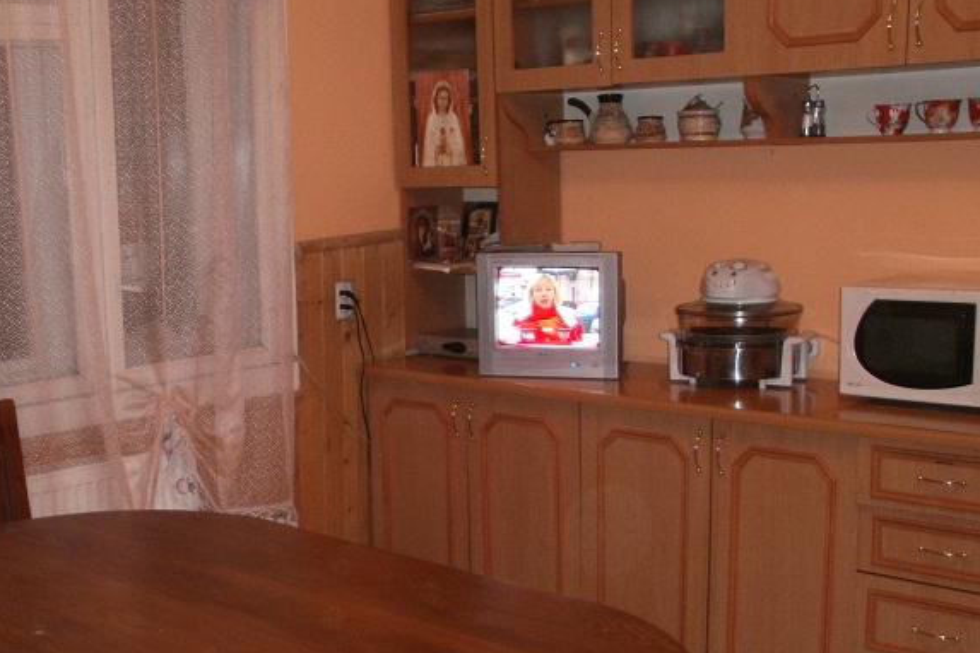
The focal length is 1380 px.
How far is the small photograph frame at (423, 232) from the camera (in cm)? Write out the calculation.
Opposite edges: (423, 205), (423, 260)
Physical span ~ 17.5 cm
Span in pixels = 260 - 205 = 55 px
Depth = focal length * physical span / span in pixels = 1380 * 17.5 / 55 = 439.1 cm
